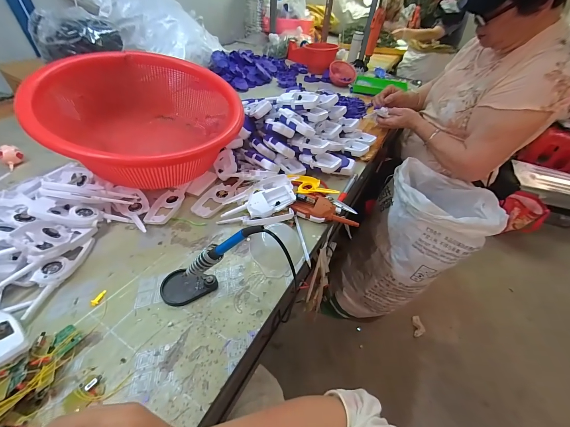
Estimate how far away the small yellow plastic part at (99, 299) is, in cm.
42.4
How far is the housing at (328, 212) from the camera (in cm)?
57.4
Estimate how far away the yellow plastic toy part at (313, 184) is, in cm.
63.0
